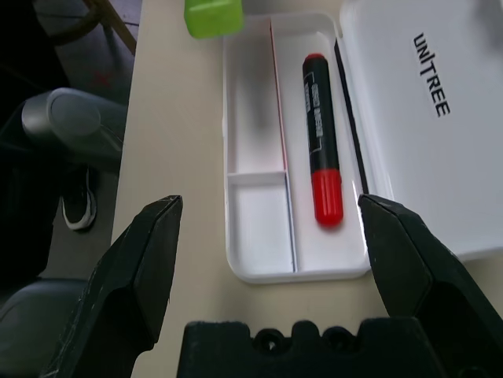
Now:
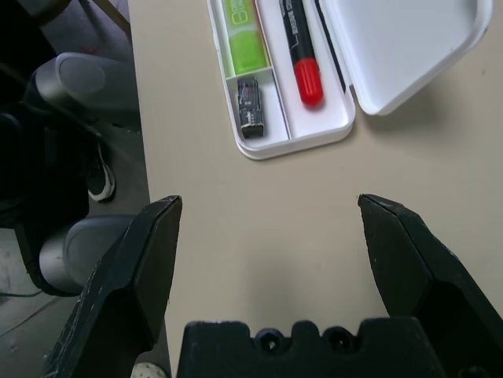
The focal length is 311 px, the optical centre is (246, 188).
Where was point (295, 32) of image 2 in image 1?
[320, 135]
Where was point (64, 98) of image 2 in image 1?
[48, 136]
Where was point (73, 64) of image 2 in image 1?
[67, 103]
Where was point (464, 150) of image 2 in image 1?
out of view
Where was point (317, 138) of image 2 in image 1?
[329, 273]
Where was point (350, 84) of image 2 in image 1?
hidden
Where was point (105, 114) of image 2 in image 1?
[92, 159]
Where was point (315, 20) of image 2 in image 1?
[343, 122]
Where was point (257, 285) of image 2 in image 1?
out of view
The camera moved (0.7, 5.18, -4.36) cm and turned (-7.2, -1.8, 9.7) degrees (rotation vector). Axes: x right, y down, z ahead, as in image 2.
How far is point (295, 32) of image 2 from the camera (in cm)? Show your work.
Match in image 1: (320, 135)
Lens distortion: small
Without the rotation = (320, 135) rotated by (7.2, 1.8, -9.7) degrees = (319, 80)
Disparity in y = 80 - 32 = 48 px
Pixels from centre = 80 - 188 = -108 px
Depth = (focal length * move down - pixels from centre * move ahead) / disparity = (311 * 5.18 - (-108) * (-4.36)) / 48 = (1610.98 - 470.88) / 48 = 1140.1 / 48 = 23.8 cm
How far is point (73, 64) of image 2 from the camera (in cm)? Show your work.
Match in image 1: (67, 103)
Lens distortion: small
Without the rotation = (67, 103) rotated by (7.2, 1.8, -9.7) degrees = (58, 93)
Disparity in y = 93 - 64 = 29 px
Pixels from centre = 93 - 188 = -95 px
Depth = (focal length * move down - pixels from centre * move ahead) / disparity = (311 * 5.18 - (-95) * (-4.36)) / 29 = (1610.98 - 414.2) / 29 = 1196.78 / 29 = 41.3 cm
